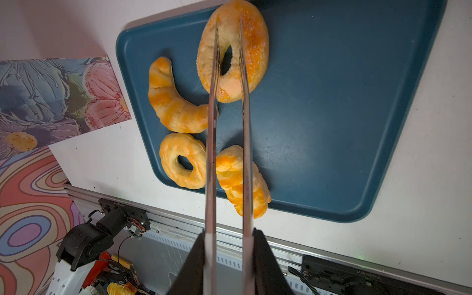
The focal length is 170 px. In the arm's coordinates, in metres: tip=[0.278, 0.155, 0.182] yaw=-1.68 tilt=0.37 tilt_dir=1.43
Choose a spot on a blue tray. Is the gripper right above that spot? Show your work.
Blue tray: at (331, 96)
Spot straight below the gripper: (272, 134)
Offset right in the picture ≈ 0.064 m
Offset up in the picture ≈ 0.053 m
Picture right, in the arm's axes = (cos(yaw), sin(yaw)) = (cos(-1.68), sin(-1.68)) = (-0.109, -0.994)
Picture up, in the arm's axes = (-sin(yaw), cos(yaw)) = (0.994, -0.109)
Move = offset right × picture right + offset up × picture up = 0.064 × (-0.109, -0.994) + 0.053 × (0.994, -0.109) = (0.046, -0.069) m
New position = tip + move = (0.278, 0.155) + (0.046, -0.069) = (0.324, 0.086) m
Distance to move = √(0.046² + (-0.069)²) = 0.083 m
Lined up (within 0.02 m)? 0.083 ≥ 0.02, so no
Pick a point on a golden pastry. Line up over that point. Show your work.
Golden pastry: at (230, 157)
Spot straight below the gripper: (272, 134)
Offset right in the picture ≈ -0.049 m
Offset up in the picture ≈ -0.023 m
Picture right, in the arm's axes = (cos(yaw), sin(yaw)) = (cos(-1.68), sin(-1.68)) = (-0.109, -0.994)
Picture up, in the arm's axes = (-sin(yaw), cos(yaw)) = (0.994, -0.109)
Move = offset right × picture right + offset up × picture up = -0.049 × (-0.109, -0.994) + (-0.023) × (0.994, -0.109) = (-0.018, 0.051) m
New position = tip + move = (0.278, 0.155) + (-0.018, 0.051) = (0.260, 0.206) m
Distance to move = √((-0.018)² + 0.051²) = 0.054 m
Lined up already (within 0.02 m)? 0.054 ≥ 0.02, so no
